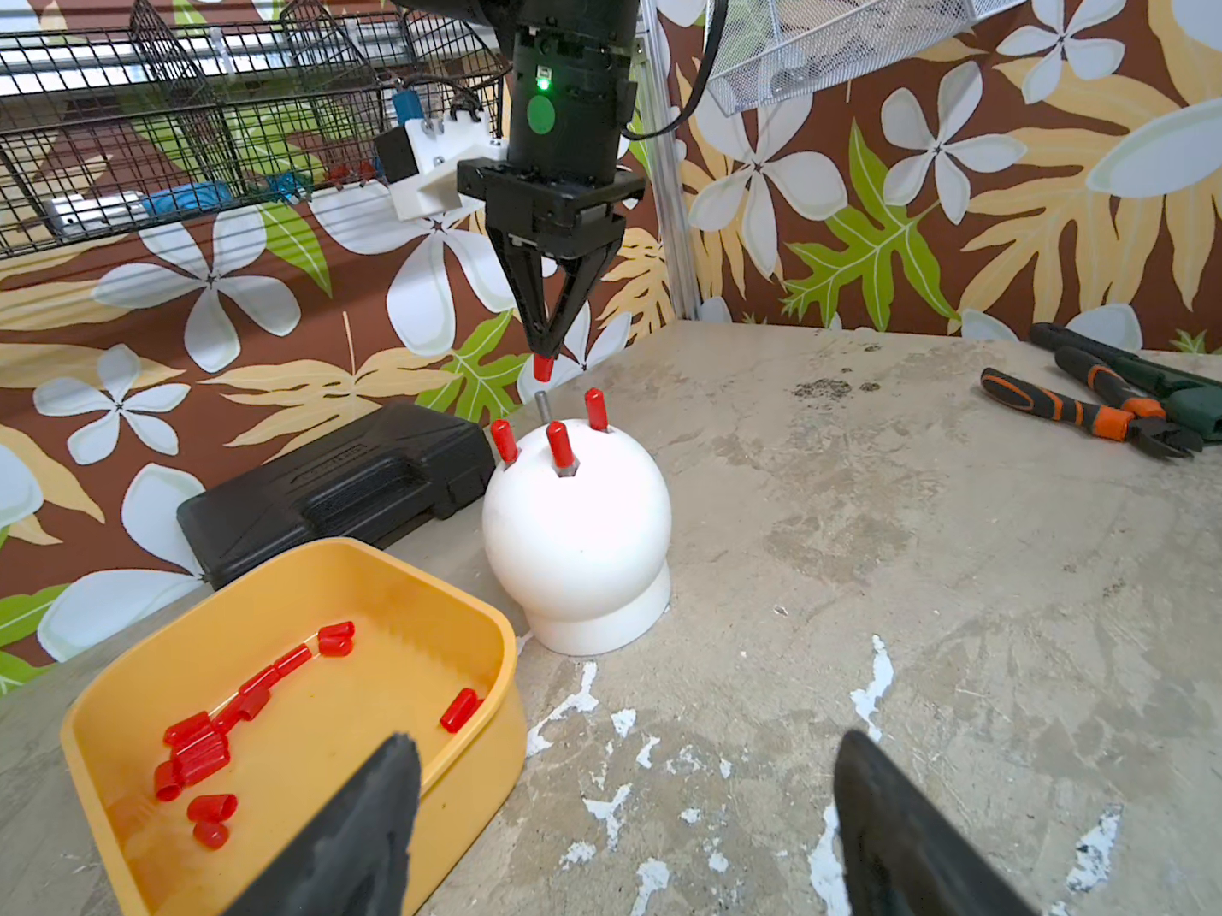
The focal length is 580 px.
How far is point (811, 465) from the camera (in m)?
0.474
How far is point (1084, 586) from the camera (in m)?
0.317
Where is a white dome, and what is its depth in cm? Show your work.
Location: (579, 523)
Edges: (544, 425), (620, 647)
Size in pixels = √((620 - 544)² + (647 - 425)²) = 235 px
Physical size ≈ 13.4 cm
Distance = focal length · physical size / size in pixels = 580 · 13.4 / 235 = 33.1 cm
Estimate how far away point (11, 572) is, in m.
0.467
